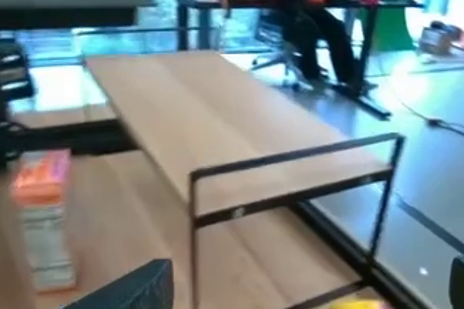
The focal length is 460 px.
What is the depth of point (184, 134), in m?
0.455
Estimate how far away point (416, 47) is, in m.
4.682
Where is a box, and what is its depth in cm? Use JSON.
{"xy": [41, 180], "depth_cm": 40.8}
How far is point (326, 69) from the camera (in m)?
3.687
